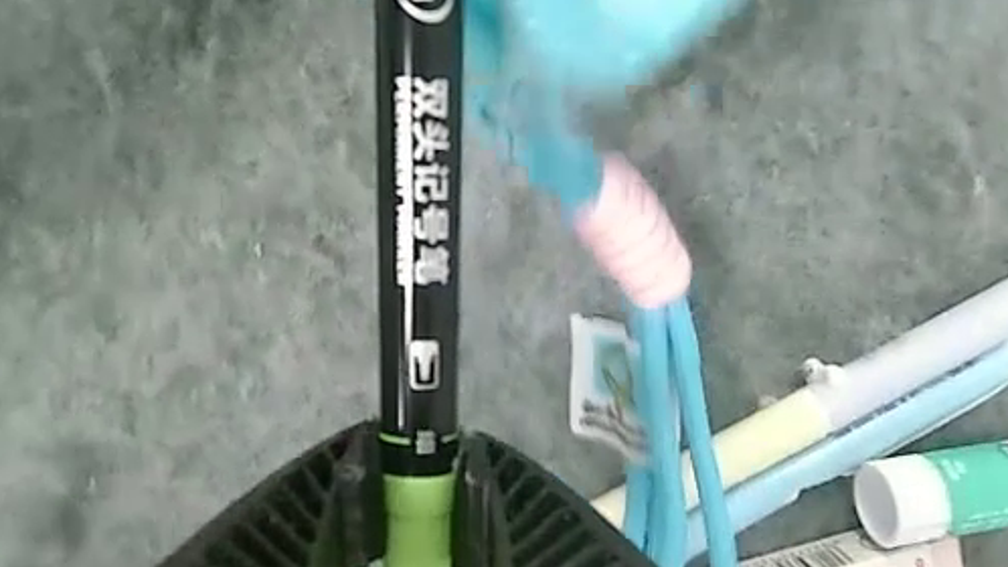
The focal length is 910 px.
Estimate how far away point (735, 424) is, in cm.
21.4
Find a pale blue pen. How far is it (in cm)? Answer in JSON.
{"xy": [942, 401], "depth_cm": 21.6}
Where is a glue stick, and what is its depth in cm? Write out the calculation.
Location: (915, 499)
Edges: (979, 446), (993, 528)
Span in pixels = √((993 − 979)² + (528 − 446)²) = 83 px
True span ≈ 1.8 cm
Distance = focal length × true span ÷ span in pixels = 910 × 1.8 ÷ 83 = 19.7 cm
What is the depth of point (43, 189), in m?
0.200
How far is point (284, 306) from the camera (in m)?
0.206
